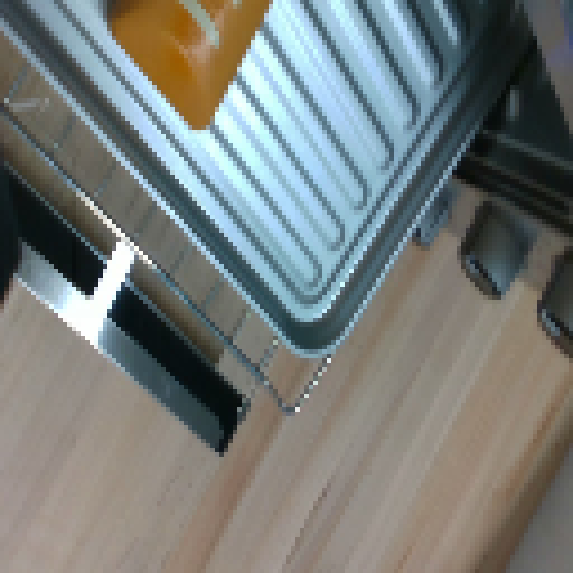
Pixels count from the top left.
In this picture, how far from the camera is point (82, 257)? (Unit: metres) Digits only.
0.337
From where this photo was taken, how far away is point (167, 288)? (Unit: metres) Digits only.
0.367
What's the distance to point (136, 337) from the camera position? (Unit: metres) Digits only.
0.351
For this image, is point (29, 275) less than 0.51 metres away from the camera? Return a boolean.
True
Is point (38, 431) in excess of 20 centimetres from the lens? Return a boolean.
True
